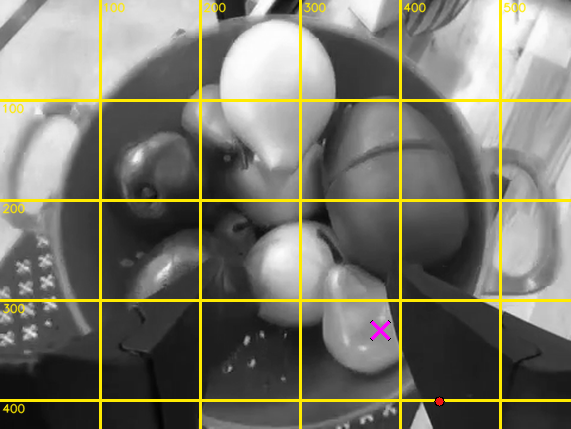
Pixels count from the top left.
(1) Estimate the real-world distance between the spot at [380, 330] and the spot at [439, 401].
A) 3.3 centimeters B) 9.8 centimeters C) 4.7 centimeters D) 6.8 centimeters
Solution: C
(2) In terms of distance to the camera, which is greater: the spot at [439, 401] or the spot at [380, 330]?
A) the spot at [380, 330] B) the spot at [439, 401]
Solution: A
